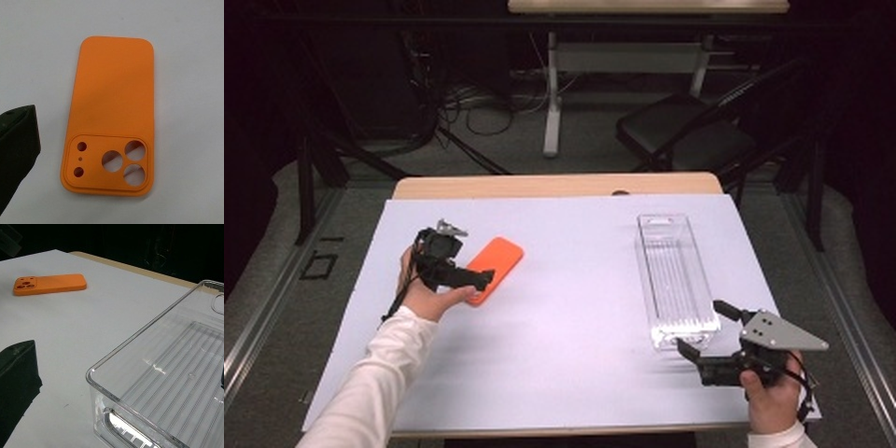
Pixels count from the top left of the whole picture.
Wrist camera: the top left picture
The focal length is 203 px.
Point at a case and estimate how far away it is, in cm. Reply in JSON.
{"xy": [113, 116], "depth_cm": 17.9}
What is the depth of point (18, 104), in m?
0.193
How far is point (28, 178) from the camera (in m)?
0.168
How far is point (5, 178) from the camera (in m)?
0.065
